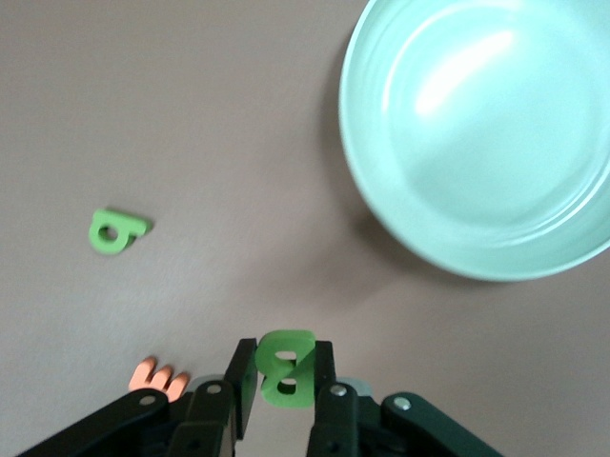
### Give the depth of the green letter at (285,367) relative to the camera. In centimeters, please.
15.3 centimeters

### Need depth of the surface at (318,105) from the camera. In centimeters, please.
22.4 centimeters

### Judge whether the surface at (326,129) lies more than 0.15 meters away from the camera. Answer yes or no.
yes

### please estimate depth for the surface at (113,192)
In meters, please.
0.224 meters

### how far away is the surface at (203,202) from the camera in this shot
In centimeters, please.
22.6 centimeters

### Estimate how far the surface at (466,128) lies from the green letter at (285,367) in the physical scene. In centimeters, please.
17.5 centimeters

